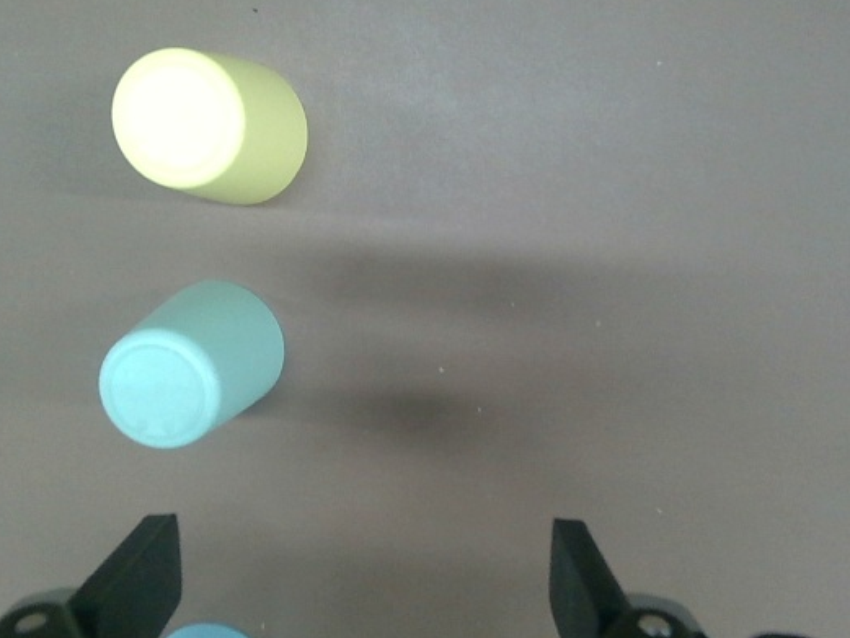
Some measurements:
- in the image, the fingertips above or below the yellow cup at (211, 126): below
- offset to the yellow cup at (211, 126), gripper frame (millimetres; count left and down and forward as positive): 71, -121, 109
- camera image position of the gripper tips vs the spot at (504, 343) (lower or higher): lower
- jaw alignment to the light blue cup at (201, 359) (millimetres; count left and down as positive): 81, -22
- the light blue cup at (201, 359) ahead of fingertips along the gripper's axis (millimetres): 117
